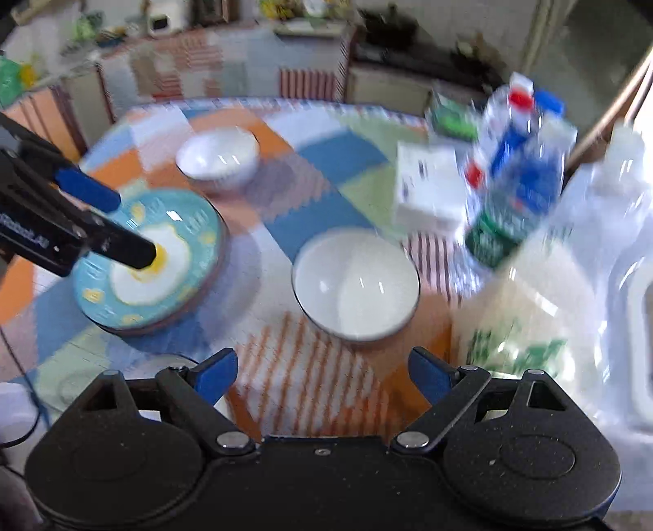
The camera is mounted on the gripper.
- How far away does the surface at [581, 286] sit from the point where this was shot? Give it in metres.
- about 0.158 metres
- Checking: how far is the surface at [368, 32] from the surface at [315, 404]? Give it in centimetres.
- about 157.1 centimetres
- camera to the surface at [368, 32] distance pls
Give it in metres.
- about 1.082 metres
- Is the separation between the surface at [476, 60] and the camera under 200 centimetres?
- yes
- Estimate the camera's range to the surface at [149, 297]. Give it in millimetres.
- about 308 millimetres
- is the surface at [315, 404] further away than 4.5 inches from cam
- yes
